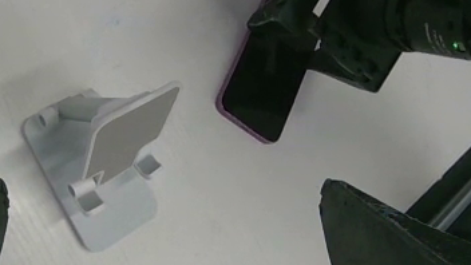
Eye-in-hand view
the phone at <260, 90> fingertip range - 341 millimeters
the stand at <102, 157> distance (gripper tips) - 171 millimeters
